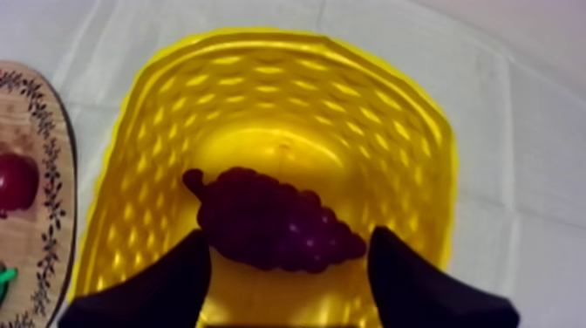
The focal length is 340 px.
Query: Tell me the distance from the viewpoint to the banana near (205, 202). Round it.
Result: No banana in this image.
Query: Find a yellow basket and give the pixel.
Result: (218, 86)
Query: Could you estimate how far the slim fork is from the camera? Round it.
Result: Not in view.
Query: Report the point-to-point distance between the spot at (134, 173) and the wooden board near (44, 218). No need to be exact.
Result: 128 mm.
